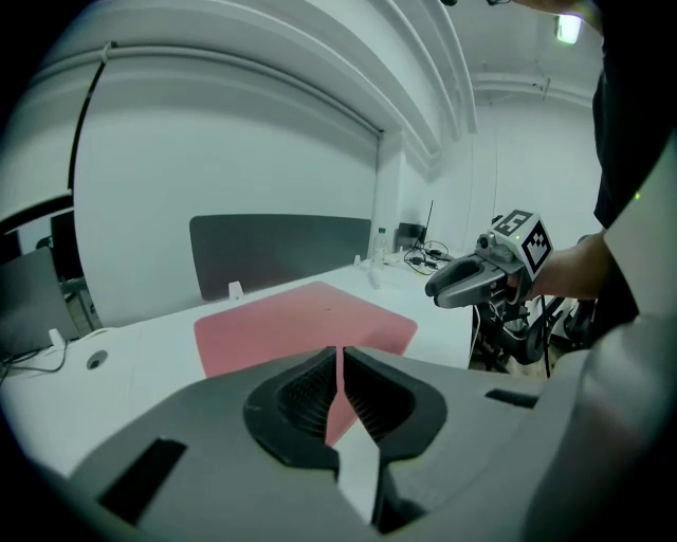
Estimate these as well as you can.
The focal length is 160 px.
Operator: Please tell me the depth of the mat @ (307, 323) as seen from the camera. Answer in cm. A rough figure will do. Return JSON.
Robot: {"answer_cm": 38}
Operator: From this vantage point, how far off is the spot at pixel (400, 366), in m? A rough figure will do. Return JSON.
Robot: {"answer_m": 0.07}
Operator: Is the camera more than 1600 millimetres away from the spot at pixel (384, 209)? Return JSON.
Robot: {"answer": false}
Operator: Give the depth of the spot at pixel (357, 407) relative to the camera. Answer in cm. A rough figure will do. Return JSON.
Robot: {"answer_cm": 9}
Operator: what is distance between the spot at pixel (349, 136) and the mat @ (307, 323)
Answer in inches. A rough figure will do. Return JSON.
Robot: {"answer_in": 47}
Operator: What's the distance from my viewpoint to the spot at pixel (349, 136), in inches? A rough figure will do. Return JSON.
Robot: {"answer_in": 36}
